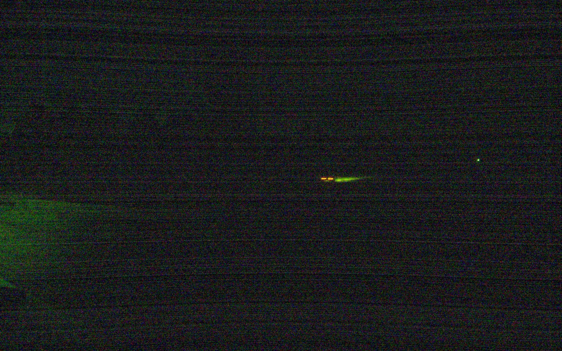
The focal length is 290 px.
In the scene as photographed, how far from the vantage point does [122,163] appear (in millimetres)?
22954

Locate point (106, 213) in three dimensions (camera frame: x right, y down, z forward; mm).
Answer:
(-5698, 1025, 9384)

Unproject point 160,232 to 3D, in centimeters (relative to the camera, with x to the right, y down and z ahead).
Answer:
(-324, 132, 770)

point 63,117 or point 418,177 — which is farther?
point 418,177

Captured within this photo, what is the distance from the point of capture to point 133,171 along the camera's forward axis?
20899 mm

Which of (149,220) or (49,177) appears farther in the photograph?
(49,177)

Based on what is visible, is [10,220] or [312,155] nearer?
[10,220]

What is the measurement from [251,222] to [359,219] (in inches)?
208

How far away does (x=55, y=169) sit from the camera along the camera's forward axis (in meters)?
27.7

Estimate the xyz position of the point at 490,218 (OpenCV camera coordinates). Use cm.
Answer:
(368, 63, 507)

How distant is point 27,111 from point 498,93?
7038 cm

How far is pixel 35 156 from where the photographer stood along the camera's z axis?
34.6m

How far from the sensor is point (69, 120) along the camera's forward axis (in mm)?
57091

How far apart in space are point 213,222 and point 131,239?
2.69m

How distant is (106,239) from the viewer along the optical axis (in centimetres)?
781

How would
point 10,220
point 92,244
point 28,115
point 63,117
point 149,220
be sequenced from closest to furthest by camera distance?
point 92,244, point 149,220, point 10,220, point 28,115, point 63,117

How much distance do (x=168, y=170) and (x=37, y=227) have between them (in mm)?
10355

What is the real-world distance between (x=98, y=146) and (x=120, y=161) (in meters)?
11.8

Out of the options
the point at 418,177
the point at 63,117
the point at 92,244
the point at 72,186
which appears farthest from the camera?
the point at 418,177

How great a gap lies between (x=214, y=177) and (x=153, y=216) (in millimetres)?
12277

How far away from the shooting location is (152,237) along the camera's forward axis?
293 inches

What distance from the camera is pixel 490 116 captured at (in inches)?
197

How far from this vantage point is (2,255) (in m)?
6.03
